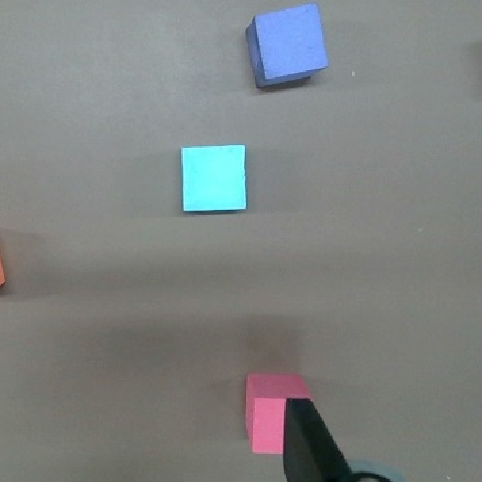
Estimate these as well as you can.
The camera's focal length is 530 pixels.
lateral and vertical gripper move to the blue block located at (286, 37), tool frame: Right: 12.0 cm, then up: 19.3 cm.
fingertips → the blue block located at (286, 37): 40.1 cm.
